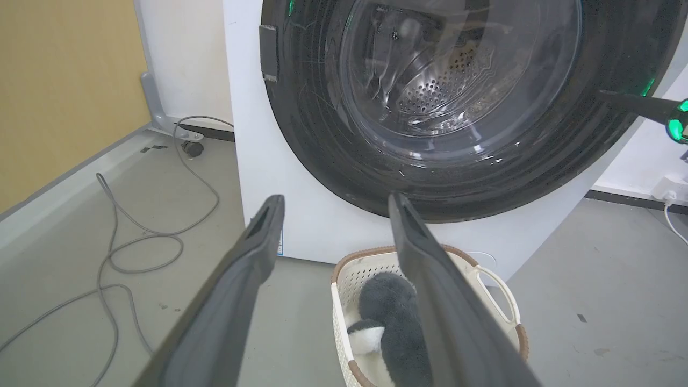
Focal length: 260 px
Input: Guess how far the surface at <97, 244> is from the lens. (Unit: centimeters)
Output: approximately 61.1 centimeters
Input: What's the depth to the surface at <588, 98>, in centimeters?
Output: approximately 32.7 centimeters
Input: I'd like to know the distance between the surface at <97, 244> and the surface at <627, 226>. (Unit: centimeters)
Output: approximately 169.6 centimeters
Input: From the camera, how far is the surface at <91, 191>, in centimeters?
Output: approximately 74.6 centimeters
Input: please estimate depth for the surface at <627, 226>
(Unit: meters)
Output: approximately 0.929 meters
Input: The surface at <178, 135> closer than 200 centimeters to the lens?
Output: yes
